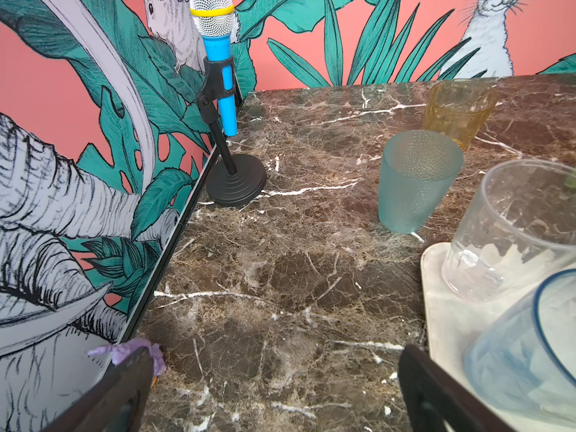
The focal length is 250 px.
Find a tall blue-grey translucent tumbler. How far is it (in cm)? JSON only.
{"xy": [423, 157], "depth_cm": 27.6}
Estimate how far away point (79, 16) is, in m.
0.301
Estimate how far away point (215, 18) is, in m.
0.286
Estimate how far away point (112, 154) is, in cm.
35.6
